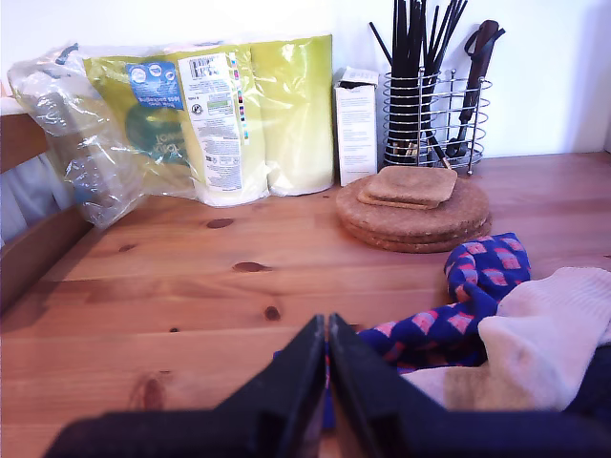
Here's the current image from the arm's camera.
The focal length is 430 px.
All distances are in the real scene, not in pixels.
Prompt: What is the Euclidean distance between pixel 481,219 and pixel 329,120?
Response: approx. 0.258m

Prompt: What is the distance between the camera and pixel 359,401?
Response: approx. 0.083m

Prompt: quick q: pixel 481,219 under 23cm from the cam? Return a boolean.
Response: false

